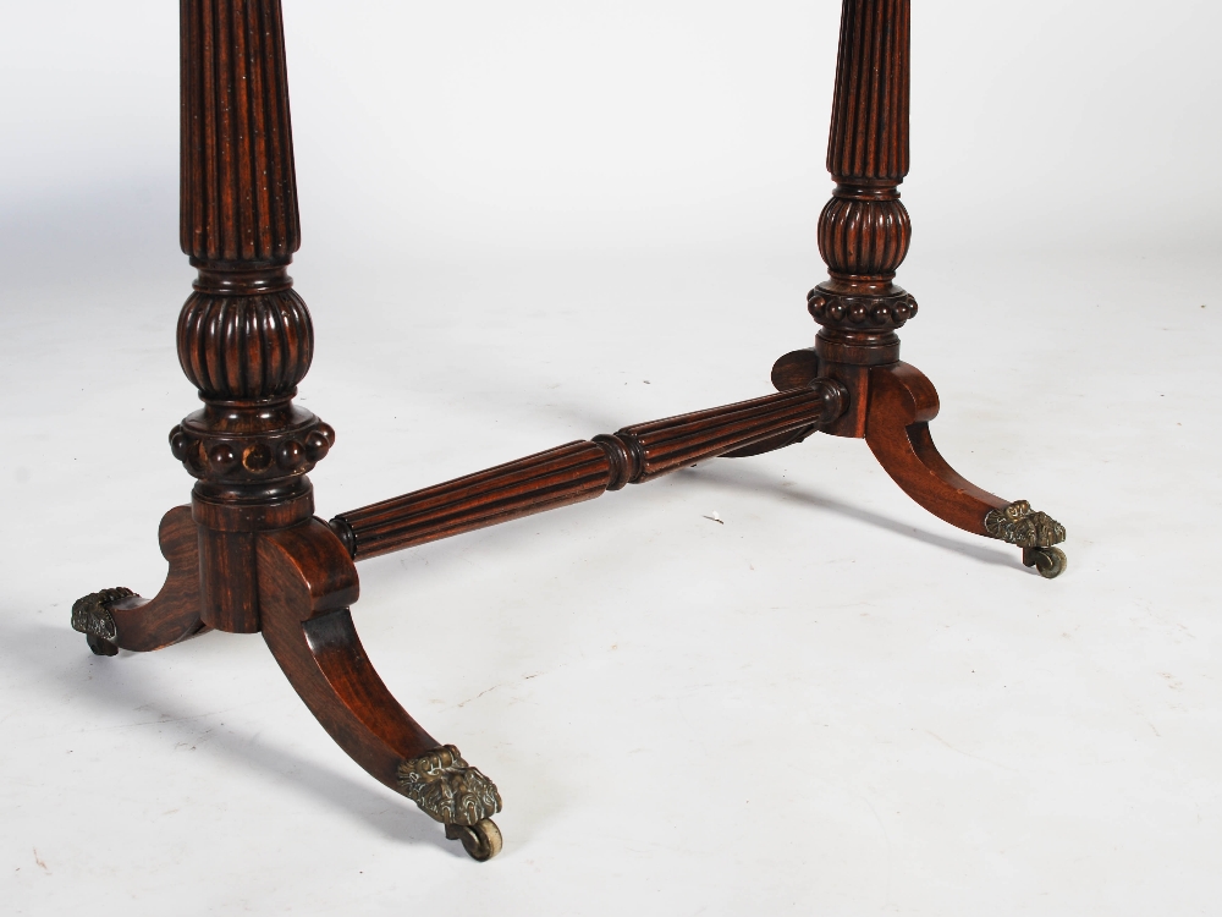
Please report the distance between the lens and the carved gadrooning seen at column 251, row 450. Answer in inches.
70.8
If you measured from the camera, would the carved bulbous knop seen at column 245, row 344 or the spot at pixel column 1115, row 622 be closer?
carved bulbous knop seen at column 245, row 344
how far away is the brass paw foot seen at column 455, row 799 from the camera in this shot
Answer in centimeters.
170.6
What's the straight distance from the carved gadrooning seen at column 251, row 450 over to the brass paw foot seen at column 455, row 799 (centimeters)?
32.8
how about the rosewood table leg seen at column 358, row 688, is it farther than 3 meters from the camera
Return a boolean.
False
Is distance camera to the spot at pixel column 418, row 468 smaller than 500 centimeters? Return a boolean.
True
